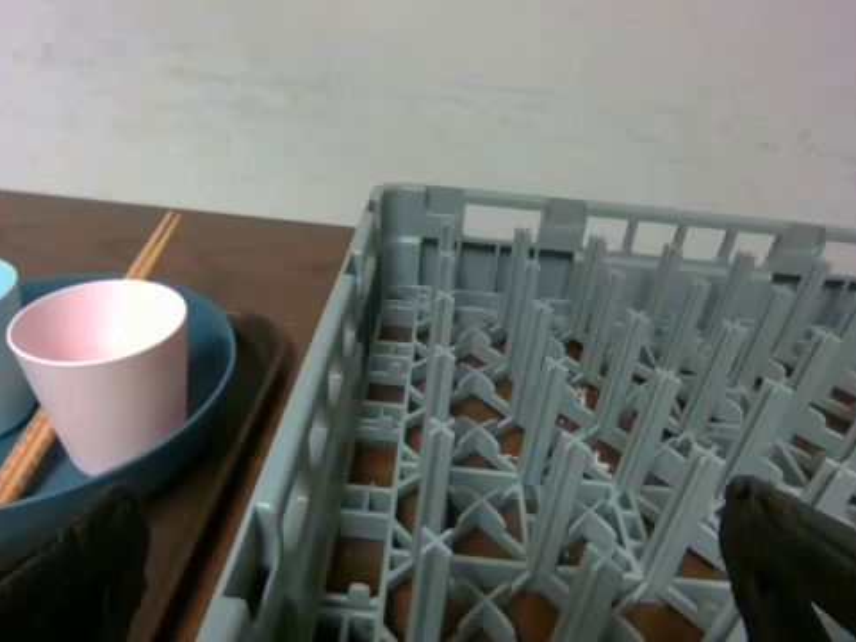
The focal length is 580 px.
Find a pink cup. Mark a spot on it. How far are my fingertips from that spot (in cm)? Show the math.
Where the fingertips would meet: pixel (419, 531), depth ≈ 9.5 cm
Pink cup: pixel (98, 337), depth ≈ 30.4 cm
Ahead = object depth - fingertip depth = 30.4 - 9.5 = 20.9 cm
Right of the fingertips ≈ -17.0 cm
Down from the fingertips ≈ -2.5 cm
Total distance = √(ahead² + right² + down²) = √(20.9² + (-17.0)² + (-2.5)²) = 27.1 cm
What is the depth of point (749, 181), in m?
0.55
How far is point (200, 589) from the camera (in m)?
0.26
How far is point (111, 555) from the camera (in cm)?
8.6
